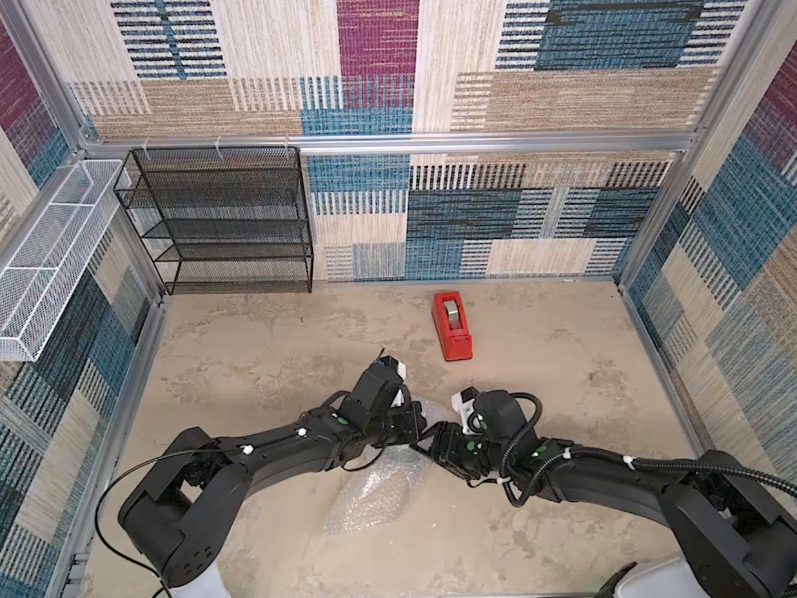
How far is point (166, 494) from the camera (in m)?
0.494
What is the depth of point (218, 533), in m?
0.484
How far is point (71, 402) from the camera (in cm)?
92.1
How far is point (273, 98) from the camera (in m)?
0.899
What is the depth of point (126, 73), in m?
0.855
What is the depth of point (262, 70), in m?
0.856
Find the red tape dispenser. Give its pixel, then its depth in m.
(447, 309), 1.080 m
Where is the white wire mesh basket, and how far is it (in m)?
(18, 313), 0.722 m
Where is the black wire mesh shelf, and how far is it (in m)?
(218, 220), 1.121 m
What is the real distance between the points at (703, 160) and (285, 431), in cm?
96.6
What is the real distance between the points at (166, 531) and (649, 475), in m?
0.495
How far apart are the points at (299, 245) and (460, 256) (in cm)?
39.7
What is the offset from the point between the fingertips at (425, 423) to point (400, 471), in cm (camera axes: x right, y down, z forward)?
-4.7, 7.6, -4.3
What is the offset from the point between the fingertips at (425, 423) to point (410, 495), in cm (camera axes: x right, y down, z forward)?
-3.0, 12.0, -3.3
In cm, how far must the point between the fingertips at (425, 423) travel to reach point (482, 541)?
22.1
